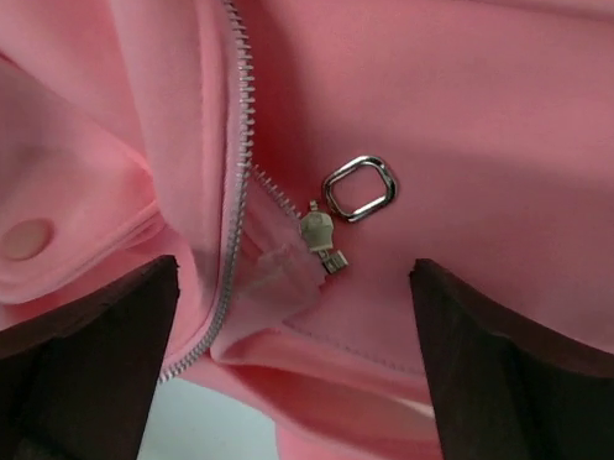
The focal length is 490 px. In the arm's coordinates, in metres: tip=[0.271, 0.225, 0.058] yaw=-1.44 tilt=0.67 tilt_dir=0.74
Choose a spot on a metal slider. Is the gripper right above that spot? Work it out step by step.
Metal slider: pixel (320, 231)
Going straight down, the gripper lands at: (293, 267)
Gap right in the picture ≈ 0.005 m
Gap up in the picture ≈ 0.010 m
Picture right, in the arm's axes = (cos(yaw), sin(yaw)) = (cos(-1.44), sin(-1.44)) = (0.130, -0.991)
Picture up, in the arm's axes = (-sin(yaw), cos(yaw)) = (0.991, 0.130)
Move = gap right * picture right + gap up * picture up = 0.005 * (0.130, -0.991) + 0.010 * (0.991, 0.130) = (0.011, -0.004) m
Goal = tip + move = (0.271, 0.225) + (0.011, -0.004) = (0.282, 0.221) m
Length of the move = sqrt(0.011^2 + (-0.004)^2) = 0.012 m
Lined up (within 0.02 m)? 0.012 < 0.02, so yes
